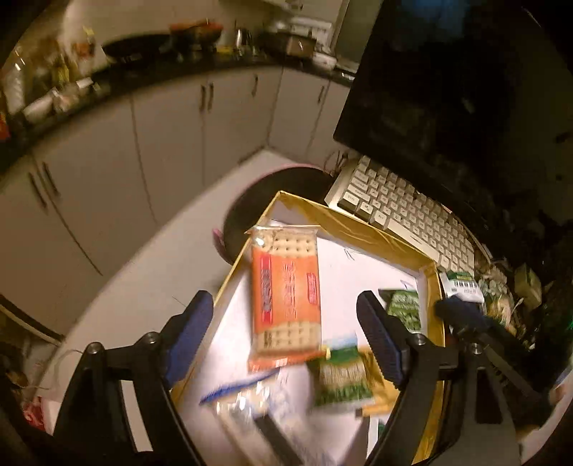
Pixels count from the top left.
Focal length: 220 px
For my depth test, please say which of the gold-rimmed white tray at pixel column 357, row 225 and the orange cracker pack at pixel column 284, row 294 is the farther object. Of the gold-rimmed white tray at pixel column 357, row 225 and the orange cracker pack at pixel column 284, row 294, the more remote from the camera is the gold-rimmed white tray.
i need the depth for the point at column 379, row 143
I need it in centimeters. Measured from the camera, the point at column 379, row 143 is 31.2cm away.
Identify the one closer to the camera: the point at column 145, row 136 or the point at column 309, row 253. Comparing the point at column 145, row 136 and the point at column 309, row 253, the smaller distance from the camera belongs to the point at column 309, row 253.
Compute the depth of the point at column 334, row 57 in camera coordinates. I need it in centimeters. The camera sees the point at column 334, row 57 at a depth of 116.0cm.
Guess how far the point at column 460, row 167 is from the lens. I need it in centimeters. The point at column 460, row 167 appears at a camera distance of 26.4cm.
